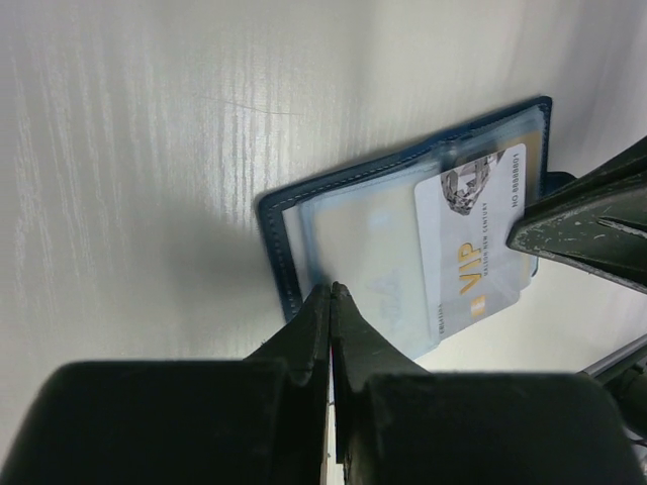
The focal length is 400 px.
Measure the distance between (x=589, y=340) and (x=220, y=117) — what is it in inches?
14.95

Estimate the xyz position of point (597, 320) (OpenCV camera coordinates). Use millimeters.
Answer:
(239, 69, 347)

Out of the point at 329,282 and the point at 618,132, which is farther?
the point at 618,132

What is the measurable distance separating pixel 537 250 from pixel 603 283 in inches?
7.70

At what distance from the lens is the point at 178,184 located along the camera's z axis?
0.377ft

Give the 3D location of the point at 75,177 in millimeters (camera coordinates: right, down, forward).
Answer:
(-65, -17, 101)

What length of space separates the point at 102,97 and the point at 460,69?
0.428ft

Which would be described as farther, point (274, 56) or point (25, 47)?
point (274, 56)

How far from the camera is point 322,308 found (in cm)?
11.5

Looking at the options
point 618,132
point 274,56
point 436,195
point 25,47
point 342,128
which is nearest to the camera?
point 25,47

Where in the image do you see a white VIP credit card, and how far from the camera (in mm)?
(470, 238), 175 mm

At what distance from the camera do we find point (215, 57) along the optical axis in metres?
0.109

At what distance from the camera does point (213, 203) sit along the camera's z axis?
0.403 ft

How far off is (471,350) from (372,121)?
0.163 meters

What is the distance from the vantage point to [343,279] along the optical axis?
6.10 inches

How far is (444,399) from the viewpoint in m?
0.032

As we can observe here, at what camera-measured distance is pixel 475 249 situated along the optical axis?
0.179 metres

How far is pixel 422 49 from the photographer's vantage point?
5.74 inches
